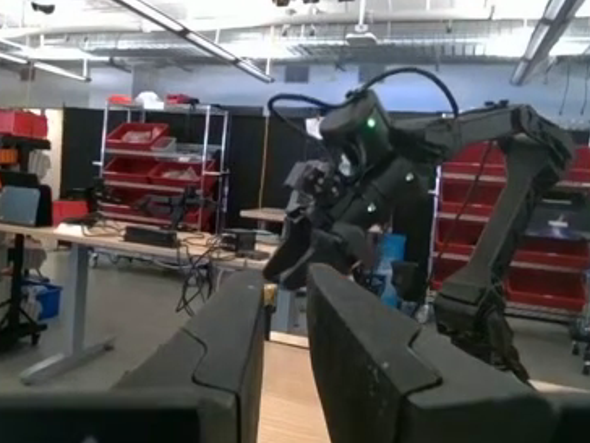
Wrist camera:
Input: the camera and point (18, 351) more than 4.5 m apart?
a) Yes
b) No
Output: b
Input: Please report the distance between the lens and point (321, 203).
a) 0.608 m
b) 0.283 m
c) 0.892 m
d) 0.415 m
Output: a
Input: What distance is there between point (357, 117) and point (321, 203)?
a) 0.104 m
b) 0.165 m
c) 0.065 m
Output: a
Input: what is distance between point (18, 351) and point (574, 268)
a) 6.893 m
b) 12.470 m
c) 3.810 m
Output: c
